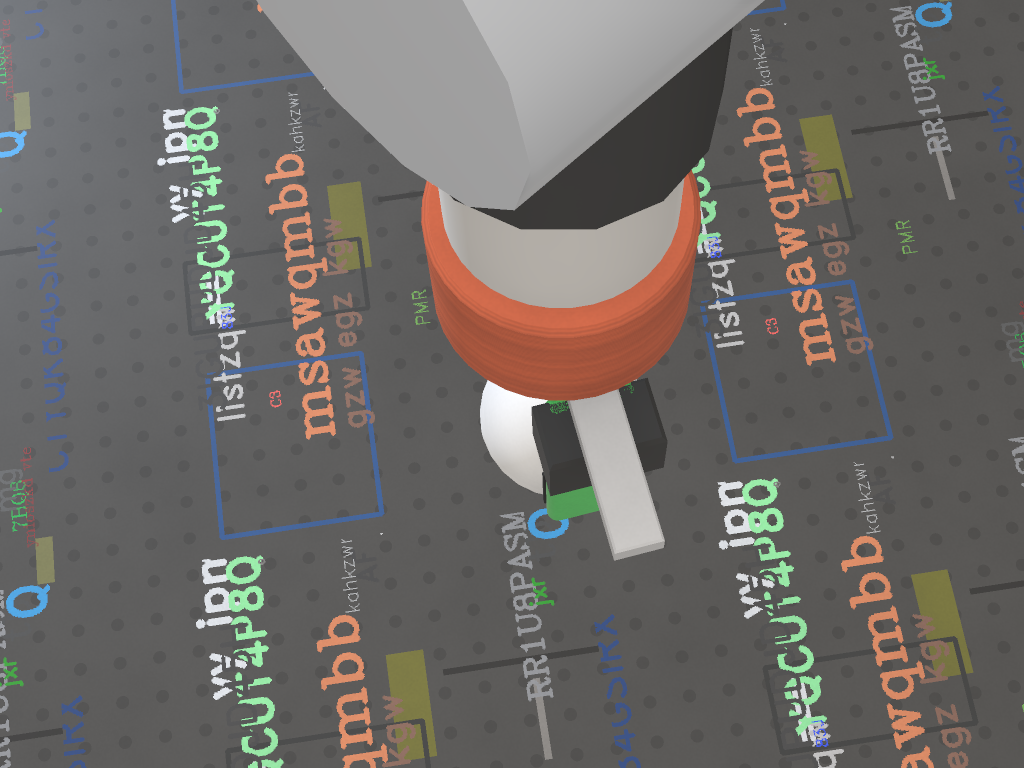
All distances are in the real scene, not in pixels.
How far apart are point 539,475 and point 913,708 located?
175mm

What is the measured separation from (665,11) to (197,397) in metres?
0.389

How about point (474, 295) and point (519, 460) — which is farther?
point (519, 460)

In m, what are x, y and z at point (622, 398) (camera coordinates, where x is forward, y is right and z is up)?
(0.382, 0.025, -0.003)

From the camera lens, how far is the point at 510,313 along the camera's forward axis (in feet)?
1.130

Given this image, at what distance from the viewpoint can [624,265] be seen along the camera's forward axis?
331 millimetres

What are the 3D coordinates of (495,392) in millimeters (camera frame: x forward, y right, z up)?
(449, -4, -2)

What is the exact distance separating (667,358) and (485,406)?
15.2cm

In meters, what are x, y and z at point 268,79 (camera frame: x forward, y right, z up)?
(0.635, -0.090, 0.113)

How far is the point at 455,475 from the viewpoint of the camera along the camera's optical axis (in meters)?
0.576

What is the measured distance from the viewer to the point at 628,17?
0.725ft

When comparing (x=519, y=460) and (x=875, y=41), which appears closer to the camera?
(x=519, y=460)

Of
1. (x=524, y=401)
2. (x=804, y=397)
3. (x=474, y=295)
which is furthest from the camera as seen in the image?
(x=804, y=397)

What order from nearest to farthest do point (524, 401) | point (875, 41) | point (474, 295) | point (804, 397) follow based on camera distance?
1. point (474, 295)
2. point (524, 401)
3. point (804, 397)
4. point (875, 41)

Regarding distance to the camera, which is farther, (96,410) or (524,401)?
(96,410)

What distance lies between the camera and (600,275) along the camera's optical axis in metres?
0.330

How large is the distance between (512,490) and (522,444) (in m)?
0.133

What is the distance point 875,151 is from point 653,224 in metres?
0.318

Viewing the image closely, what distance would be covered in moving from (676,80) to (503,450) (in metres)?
0.195

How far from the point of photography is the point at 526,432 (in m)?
0.441

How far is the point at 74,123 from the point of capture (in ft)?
2.066

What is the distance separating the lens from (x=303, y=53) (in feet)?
0.888

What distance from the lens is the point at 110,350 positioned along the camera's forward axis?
59.6 cm
